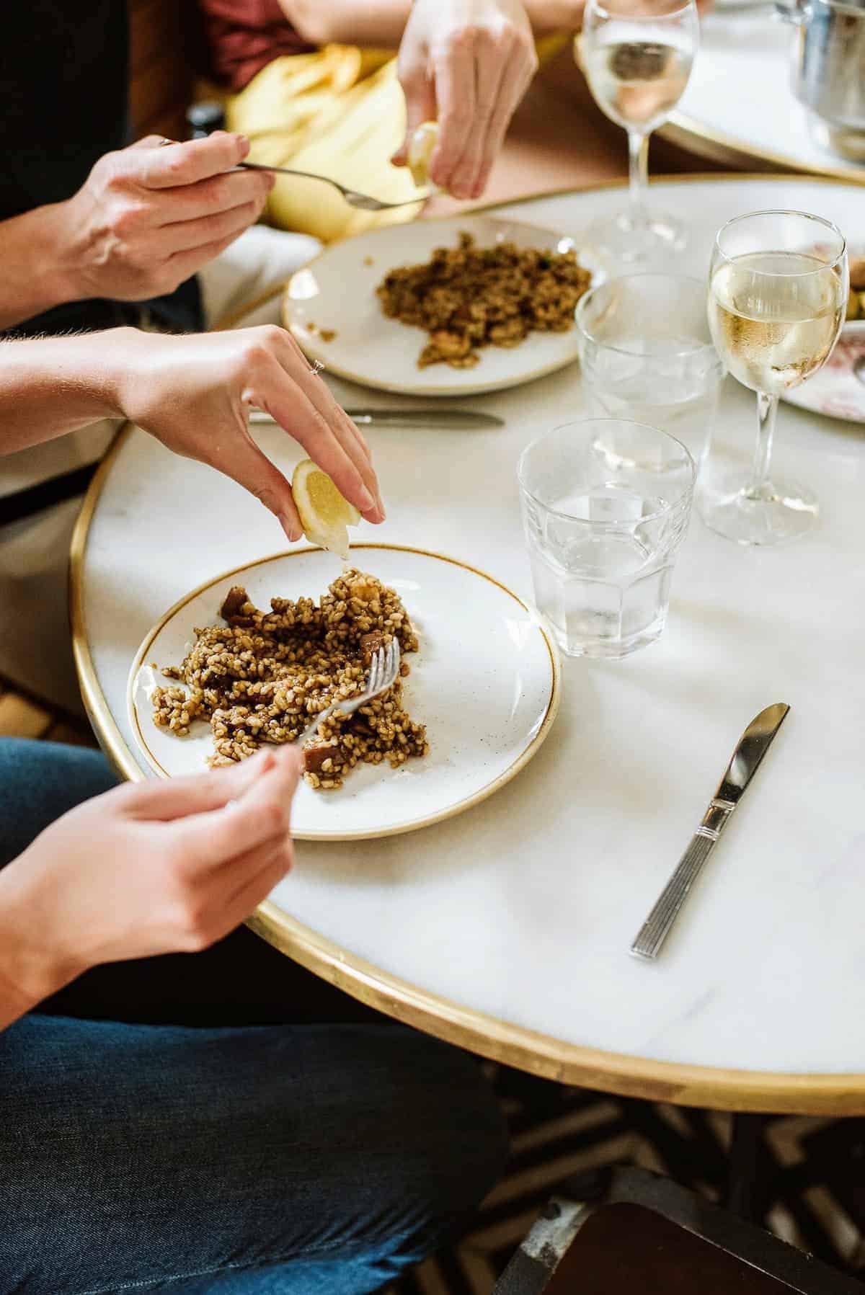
Prompt: Estimate the distance that separates the spot at (838, 860) and the white ceramic plate near (445, 688). A rough figure will do.
Response: I'd say 10in.

Prompt: Find the depth of the brown rice portion near (298, 680). A rough figure will do.
Response: The depth is 43in.

Prompt: How far is the second plate of rice near (432, 334) from me, looking through this camera? A rough figure will do.
Response: Around 54in.

Prompt: Find the depth of the silver butter knife near (708, 829). A rough figure will do.
Response: That's 40in.

Prompt: What's the range from the camera to the water glass near (605, 530)? A rough figure will do.
Response: Its depth is about 44in.

Prompt: Along the viewing direction, how far away is the white ceramic plate near (445, 688)? A rough figure will do.
Response: I'd estimate 43in.

Prompt: What's the distance from my viewpoint to the stemmed wine glass near (770, 351)? A rough figure will do.
Response: Roughly 44in from the viewpoint.

Prompt: For the log: distance between the second plate of rice near (432, 334) and the stemmed wine glass near (770, 351)? A rough figure will do.
Response: About 13in, straight-line.

